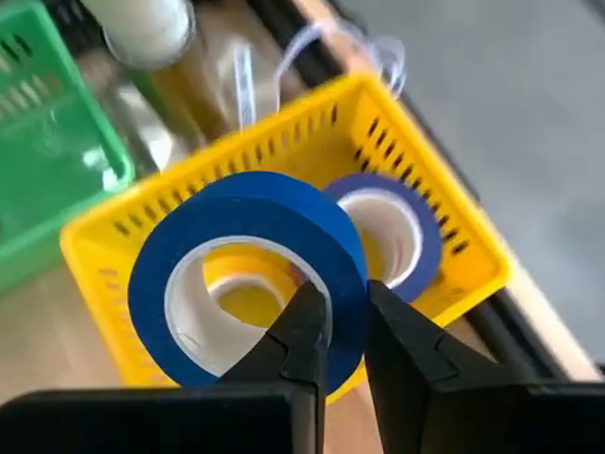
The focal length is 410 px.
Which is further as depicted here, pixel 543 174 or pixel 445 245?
pixel 543 174

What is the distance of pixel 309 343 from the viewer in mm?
71

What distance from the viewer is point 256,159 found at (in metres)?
0.192

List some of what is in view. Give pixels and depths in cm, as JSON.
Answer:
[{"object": "blue tape roll", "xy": [245, 278], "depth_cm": 18.6}, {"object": "yellow basket", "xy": [451, 257], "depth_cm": 17.9}]

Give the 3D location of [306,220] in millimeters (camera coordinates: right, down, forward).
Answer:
(1, -1, 89)

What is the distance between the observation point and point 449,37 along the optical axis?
3.835ft

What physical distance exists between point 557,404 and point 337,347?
0.062 m

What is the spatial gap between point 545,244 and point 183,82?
1.062 m

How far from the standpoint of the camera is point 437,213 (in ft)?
0.576

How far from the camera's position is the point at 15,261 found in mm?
177

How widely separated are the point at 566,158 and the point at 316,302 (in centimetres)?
122.3

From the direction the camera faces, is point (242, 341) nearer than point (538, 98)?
Yes

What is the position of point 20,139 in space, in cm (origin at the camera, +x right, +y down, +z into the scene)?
(-15.9, -4.9, 23.2)

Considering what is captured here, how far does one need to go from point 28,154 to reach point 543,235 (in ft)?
3.583

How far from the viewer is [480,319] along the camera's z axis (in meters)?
0.195

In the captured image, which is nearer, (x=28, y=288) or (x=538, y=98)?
(x=28, y=288)

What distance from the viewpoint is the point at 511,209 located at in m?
1.027

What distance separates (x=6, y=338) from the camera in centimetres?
20.6
